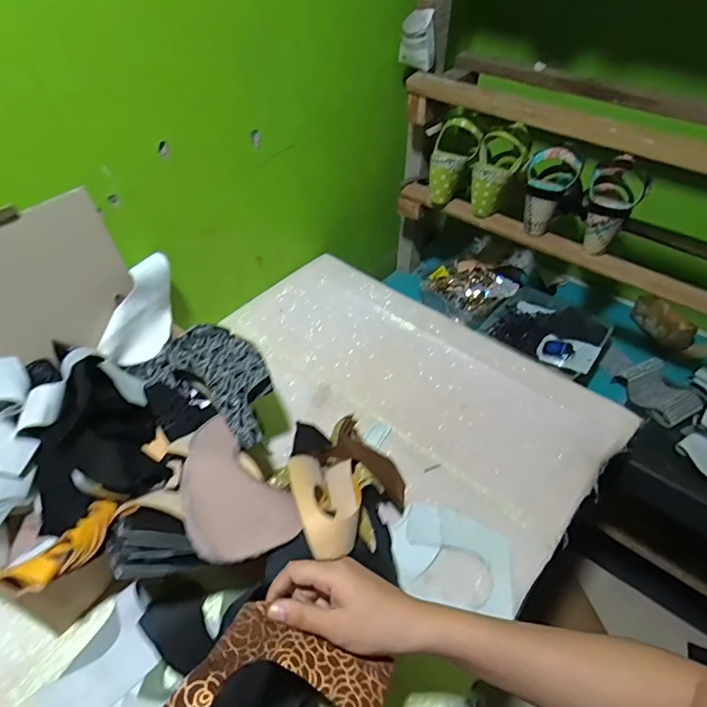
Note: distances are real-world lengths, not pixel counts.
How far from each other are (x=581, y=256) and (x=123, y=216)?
26.78 inches

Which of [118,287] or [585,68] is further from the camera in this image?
[585,68]

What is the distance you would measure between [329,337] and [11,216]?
455 millimetres

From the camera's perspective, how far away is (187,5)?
56.0 centimetres

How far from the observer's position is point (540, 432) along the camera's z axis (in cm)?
68.8

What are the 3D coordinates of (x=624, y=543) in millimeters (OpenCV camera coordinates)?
(606, 423, 1088)

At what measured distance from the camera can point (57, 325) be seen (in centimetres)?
57.7

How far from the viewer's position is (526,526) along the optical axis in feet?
1.962

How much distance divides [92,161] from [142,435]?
1.026ft

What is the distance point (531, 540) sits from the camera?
0.587m

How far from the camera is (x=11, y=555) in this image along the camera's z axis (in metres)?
0.481

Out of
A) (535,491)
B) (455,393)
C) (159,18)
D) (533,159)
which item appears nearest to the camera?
(159,18)

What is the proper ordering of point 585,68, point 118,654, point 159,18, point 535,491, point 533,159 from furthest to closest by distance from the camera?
point 585,68 → point 533,159 → point 535,491 → point 159,18 → point 118,654

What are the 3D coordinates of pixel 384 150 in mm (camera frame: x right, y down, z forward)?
(59, -393, 945)

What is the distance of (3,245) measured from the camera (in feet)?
1.690

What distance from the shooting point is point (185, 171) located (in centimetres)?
65.0

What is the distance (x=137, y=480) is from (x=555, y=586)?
4.273 ft

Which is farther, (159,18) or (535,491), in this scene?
(535,491)

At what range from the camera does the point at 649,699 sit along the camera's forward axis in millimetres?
324

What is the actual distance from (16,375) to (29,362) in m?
0.022

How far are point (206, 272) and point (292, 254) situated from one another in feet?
0.653

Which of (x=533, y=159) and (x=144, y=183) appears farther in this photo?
(x=533, y=159)

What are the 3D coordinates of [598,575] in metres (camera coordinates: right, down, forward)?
(0.626, 0.566, 1.244)
